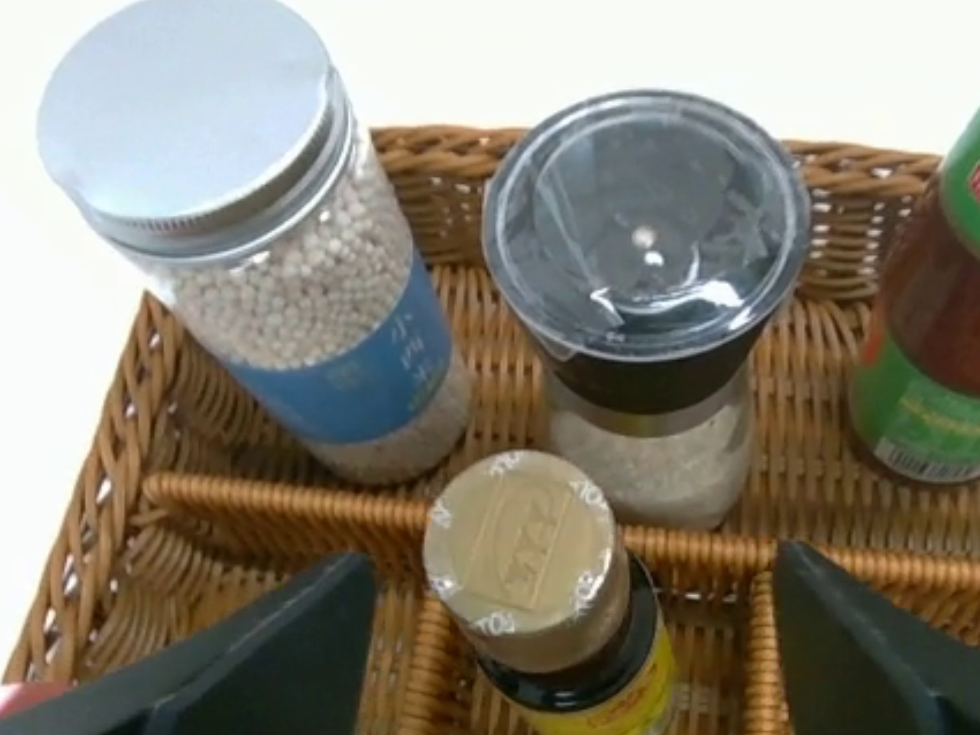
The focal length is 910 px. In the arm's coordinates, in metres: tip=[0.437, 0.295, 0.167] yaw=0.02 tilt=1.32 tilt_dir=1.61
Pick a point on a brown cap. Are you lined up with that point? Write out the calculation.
Brown cap: pixel (547, 593)
Where the gripper would land if lowered vertically: (570, 567)
Gap right in the image ≈ 0.000 m
Gap up in the image ≈ -0.010 m
Image right, in the arm's axes = (cos(yaw), sin(yaw)) = (cos(0.02), sin(0.02)) = (1.000, 0.020)
Image up, in the arm's axes = (-sin(yaw), cos(yaw)) = (-0.020, 1.000)
Move = gap right × image right + gap up × image up = 0.000 × (1.000, 0.020) + (-0.010) × (-0.020, 1.000) = (0.000, -0.010) m
Target = tip + move = (0.437, 0.295) + (0.000, -0.010) = (0.437, 0.285) m
Length of the move = √(0.000² + (-0.010)²) = 0.010 m
Lined up (within 0.02 m)? 0.010 < 0.02, so yes
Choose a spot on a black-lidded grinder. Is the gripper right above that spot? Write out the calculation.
Black-lidded grinder: pixel (644, 282)
Where the gripper would land if lowered vertically: (570, 567)
Gap right in the image ≈ 0.014 m
Gap up in the image ≈ 0.053 m
Image right, in the arm's axes = (cos(yaw), sin(yaw)) = (cos(0.02), sin(0.02)) = (1.000, 0.020)
Image up, in the arm's axes = (-sin(yaw), cos(yaw)) = (-0.020, 1.000)
Move = gap right × image right + gap up × image up = 0.014 × (1.000, 0.020) + 0.053 × (-0.020, 1.000) = (0.013, 0.053) m
Target = tip + move = (0.437, 0.295) + (0.013, 0.053) = (0.450, 0.348) m
Length of the move = √(0.013² + 0.053²) = 0.055 m
Lined up (within 0.02 m)? 0.055 ≥ 0.02, so no
